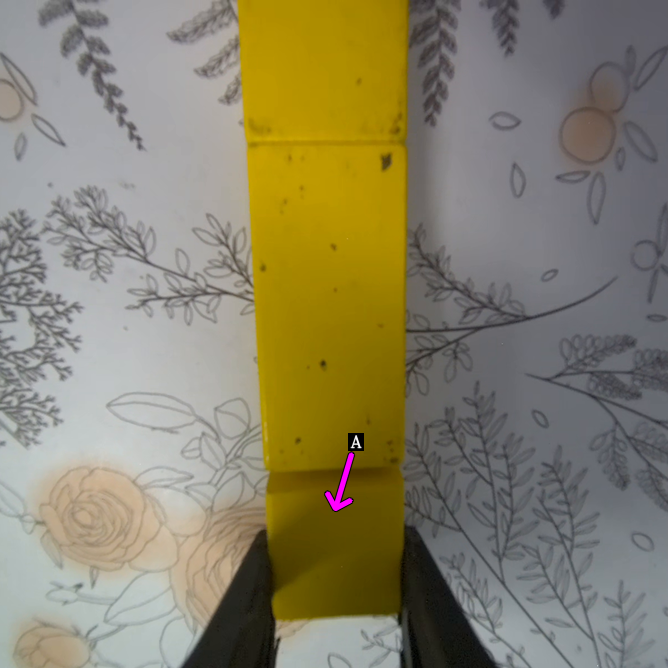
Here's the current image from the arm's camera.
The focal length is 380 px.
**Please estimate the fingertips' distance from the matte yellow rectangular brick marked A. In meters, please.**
0.023

